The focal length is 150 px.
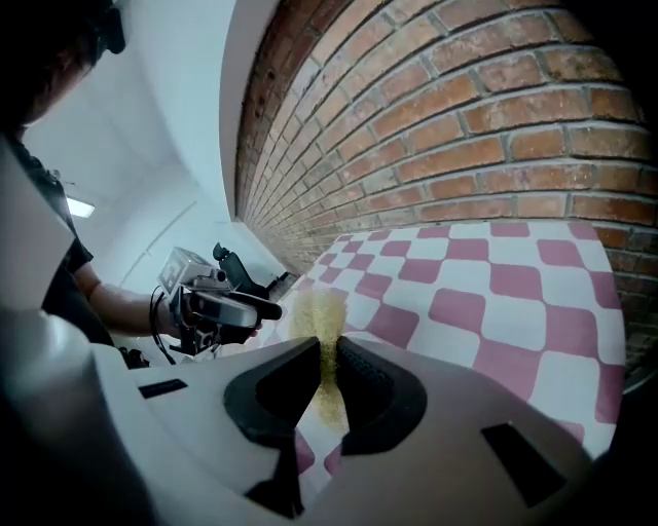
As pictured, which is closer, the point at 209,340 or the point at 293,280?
the point at 209,340

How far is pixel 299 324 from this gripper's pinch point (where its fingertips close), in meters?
0.018

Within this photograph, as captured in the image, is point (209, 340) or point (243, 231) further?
point (243, 231)

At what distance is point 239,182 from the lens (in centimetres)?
113.0

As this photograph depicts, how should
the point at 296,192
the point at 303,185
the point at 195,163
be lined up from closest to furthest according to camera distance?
the point at 303,185
the point at 296,192
the point at 195,163

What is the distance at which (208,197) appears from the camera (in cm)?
215.8

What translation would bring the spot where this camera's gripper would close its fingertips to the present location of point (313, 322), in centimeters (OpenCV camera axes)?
(-0.4, -0.7, 0.3)

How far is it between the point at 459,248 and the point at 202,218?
122.62 inches

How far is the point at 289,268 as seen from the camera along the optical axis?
8.254ft

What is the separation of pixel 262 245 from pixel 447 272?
2.847m

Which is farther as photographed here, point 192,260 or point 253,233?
point 253,233

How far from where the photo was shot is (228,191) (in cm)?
113.8

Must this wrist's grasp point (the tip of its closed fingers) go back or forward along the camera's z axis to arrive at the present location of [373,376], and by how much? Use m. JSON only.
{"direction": "back", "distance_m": 0.044}

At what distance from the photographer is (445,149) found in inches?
8.69

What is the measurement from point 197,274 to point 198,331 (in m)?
0.084

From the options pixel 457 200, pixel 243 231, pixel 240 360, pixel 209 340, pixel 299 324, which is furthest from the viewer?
pixel 243 231

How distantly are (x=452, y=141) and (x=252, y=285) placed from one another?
1.815 m

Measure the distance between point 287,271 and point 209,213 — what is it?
175.7cm

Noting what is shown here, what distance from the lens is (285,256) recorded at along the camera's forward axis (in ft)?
6.536

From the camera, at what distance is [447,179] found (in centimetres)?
26.0

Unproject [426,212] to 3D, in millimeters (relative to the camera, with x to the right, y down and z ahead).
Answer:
(254, -124, 354)

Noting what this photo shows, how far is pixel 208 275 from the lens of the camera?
21.7 centimetres

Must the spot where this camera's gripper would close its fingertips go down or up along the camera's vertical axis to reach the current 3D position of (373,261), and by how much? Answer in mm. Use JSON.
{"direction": "up", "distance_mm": 49}

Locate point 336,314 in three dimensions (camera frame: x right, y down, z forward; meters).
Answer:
(0.006, 0.040, 0.108)

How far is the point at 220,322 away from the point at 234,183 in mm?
1368

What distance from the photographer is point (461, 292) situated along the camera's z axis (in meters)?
0.204

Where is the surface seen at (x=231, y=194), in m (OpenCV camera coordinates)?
(-0.917, -0.623, 1.282)
